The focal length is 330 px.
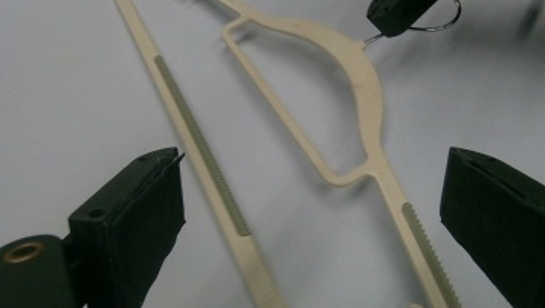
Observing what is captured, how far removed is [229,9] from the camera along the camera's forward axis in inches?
11.04

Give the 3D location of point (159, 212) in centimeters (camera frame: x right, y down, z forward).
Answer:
(-2.8, 1.5, 8.3)

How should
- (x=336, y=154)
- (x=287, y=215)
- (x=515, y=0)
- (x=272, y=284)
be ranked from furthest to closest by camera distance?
(x=515, y=0), (x=336, y=154), (x=287, y=215), (x=272, y=284)

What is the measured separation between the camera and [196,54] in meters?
0.249

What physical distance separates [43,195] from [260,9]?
0.211 metres

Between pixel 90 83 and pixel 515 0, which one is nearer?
pixel 90 83

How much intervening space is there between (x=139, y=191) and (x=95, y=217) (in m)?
0.011

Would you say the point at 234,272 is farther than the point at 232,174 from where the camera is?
No

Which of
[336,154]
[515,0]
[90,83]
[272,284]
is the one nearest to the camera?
[272,284]

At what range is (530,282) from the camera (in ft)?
0.220

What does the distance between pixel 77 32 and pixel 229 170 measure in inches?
7.22

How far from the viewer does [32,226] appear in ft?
0.574

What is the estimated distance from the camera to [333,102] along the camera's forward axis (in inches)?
8.71

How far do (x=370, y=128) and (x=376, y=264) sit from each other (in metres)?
0.080

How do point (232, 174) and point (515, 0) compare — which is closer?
point (232, 174)

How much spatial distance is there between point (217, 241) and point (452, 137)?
15.5cm

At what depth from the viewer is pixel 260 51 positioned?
0.823ft

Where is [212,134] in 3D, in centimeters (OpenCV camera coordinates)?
(-3.7, -1.2, 20.7)

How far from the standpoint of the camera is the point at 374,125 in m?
0.201

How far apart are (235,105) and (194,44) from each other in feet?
0.235

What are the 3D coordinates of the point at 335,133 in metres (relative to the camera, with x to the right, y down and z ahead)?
(0.039, -0.013, 0.208)

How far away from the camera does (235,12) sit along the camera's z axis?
0.909ft

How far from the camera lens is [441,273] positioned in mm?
158
